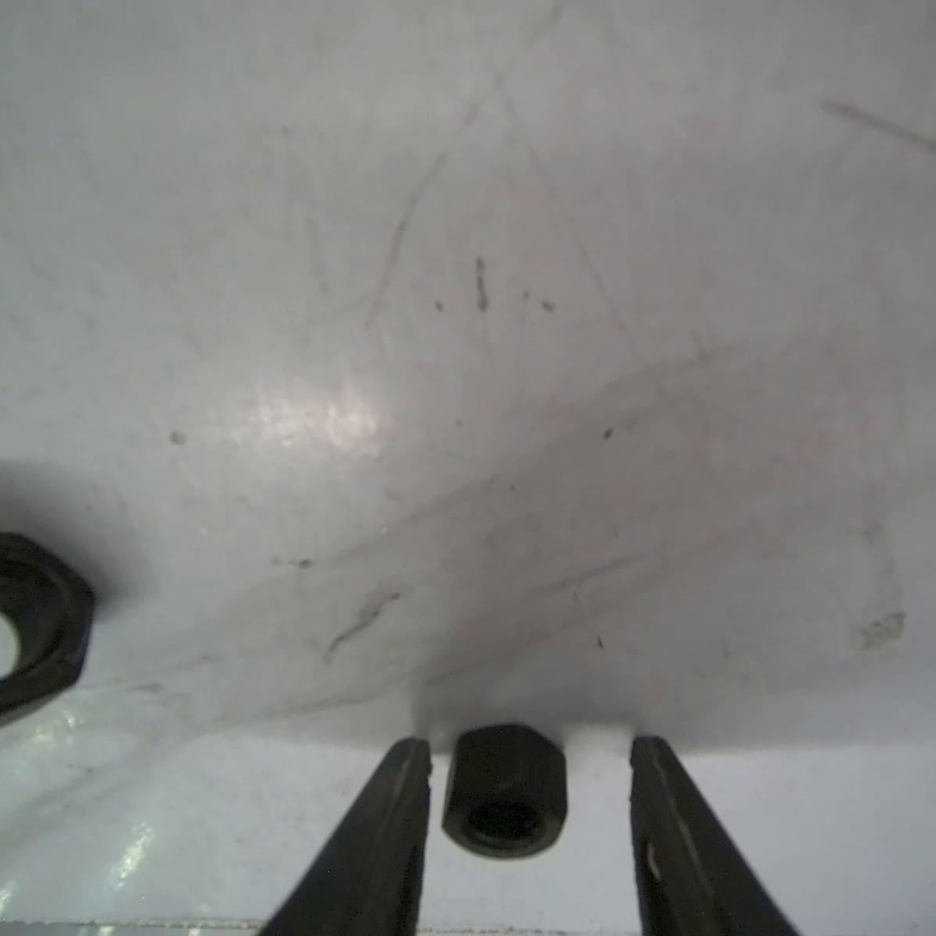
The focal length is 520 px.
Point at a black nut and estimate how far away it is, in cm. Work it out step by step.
Location: (504, 798)
Opposite edges: (498, 858), (519, 725)
Apparent span = sqrt((519 - 498)^2 + (858 - 725)^2) = 135 px
Actual span: about 2.5 cm
Distance = focal length * actual span / apparent span = 520 * 2.5 / 135 = 9.6 cm
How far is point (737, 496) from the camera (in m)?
0.073
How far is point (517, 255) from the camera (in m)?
0.058
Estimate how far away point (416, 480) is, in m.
0.072
